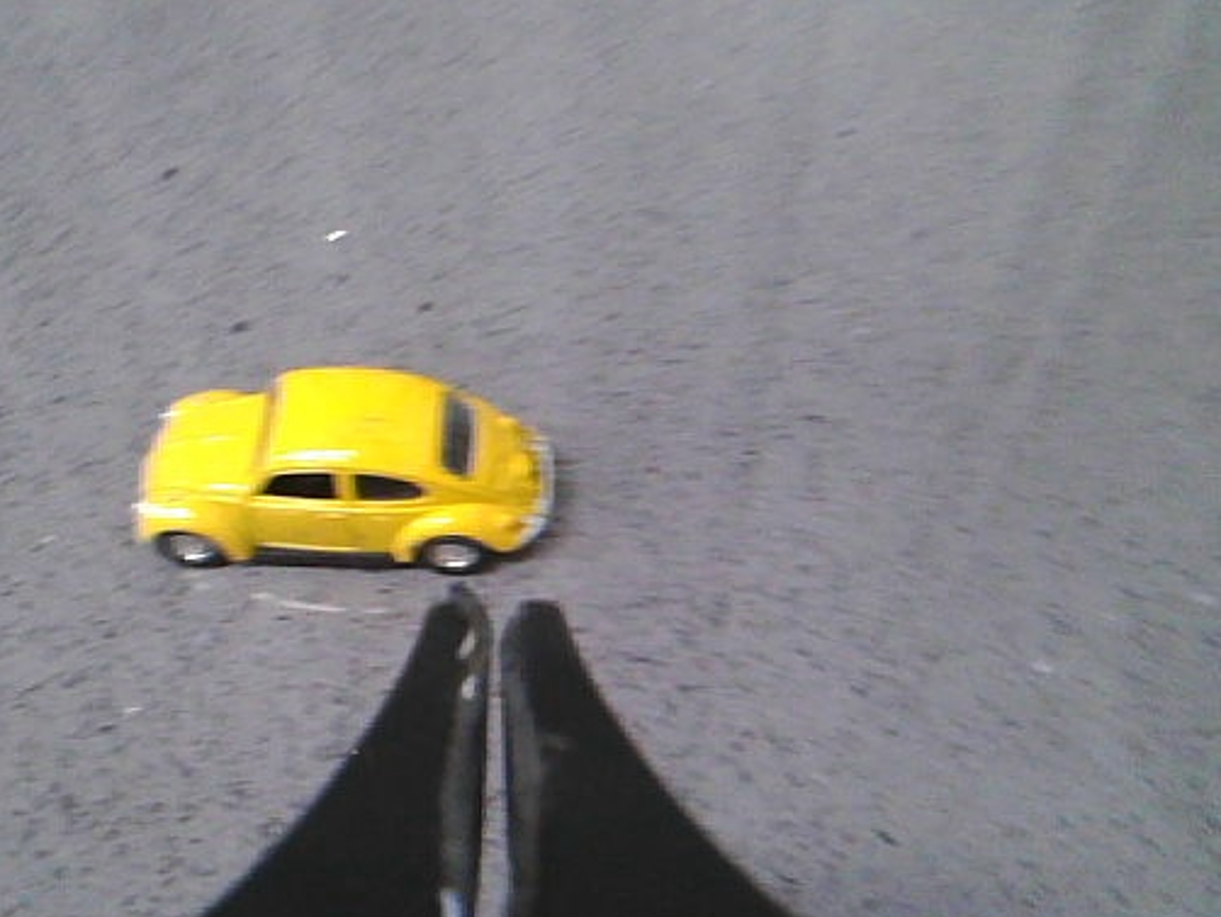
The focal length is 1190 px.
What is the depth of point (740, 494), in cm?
32.9
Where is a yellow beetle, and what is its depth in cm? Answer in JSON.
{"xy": [344, 460], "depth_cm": 29.5}
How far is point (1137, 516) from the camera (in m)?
0.320
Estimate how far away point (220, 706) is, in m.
0.291
